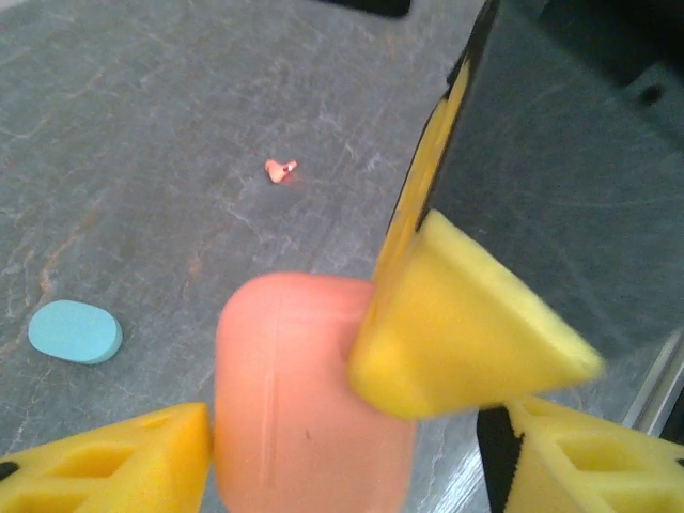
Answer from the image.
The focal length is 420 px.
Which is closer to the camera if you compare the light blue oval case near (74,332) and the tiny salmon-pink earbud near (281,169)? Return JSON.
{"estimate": "light blue oval case"}

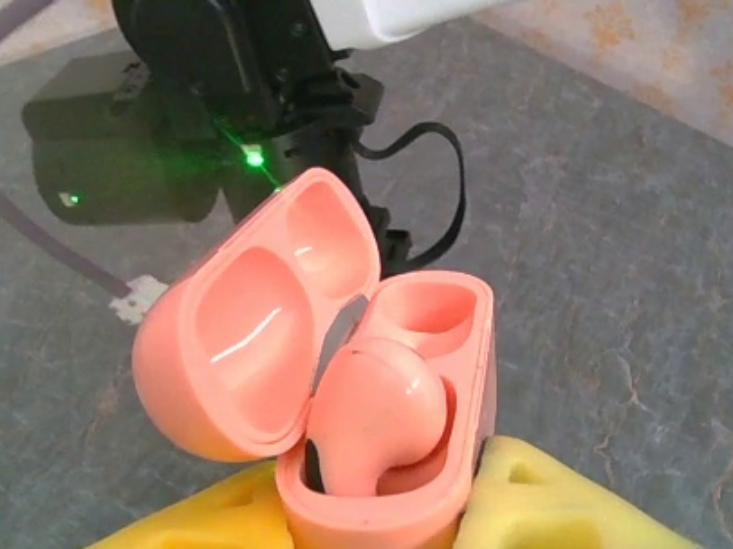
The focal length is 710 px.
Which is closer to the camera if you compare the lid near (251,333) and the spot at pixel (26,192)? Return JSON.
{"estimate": "lid near (251,333)"}

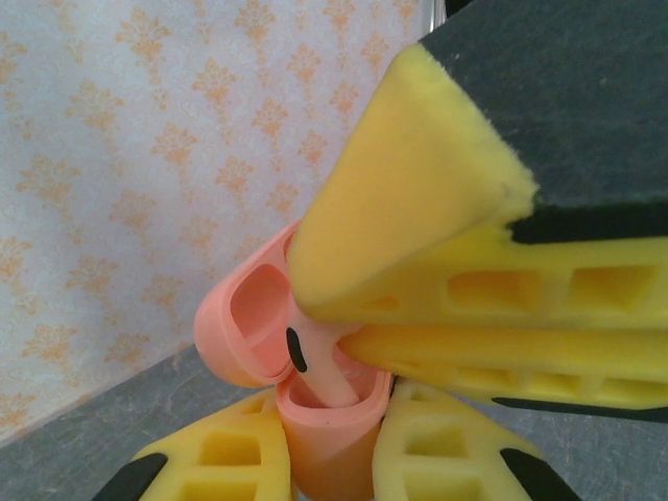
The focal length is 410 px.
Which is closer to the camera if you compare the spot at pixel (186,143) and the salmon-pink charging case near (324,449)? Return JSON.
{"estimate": "salmon-pink charging case near (324,449)"}

